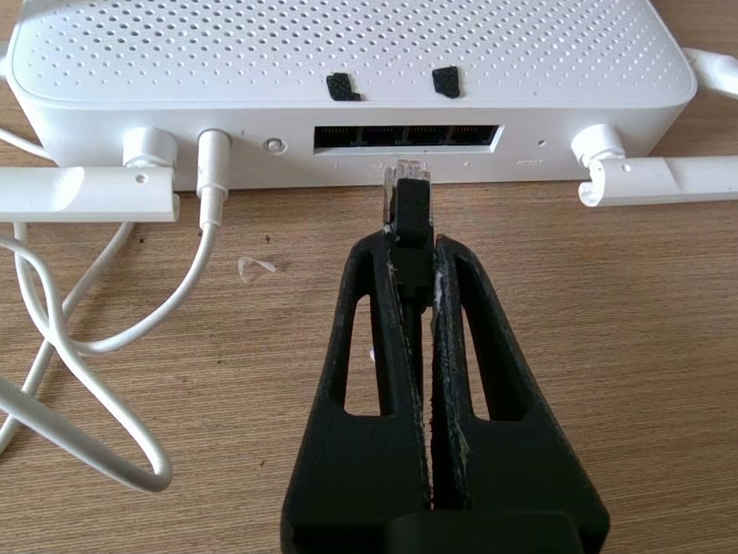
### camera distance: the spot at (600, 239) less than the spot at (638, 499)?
no

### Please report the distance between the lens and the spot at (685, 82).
0.164 m

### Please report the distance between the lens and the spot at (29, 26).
0.142 m

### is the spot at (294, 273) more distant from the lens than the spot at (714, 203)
no

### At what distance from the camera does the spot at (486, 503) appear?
0.070 m

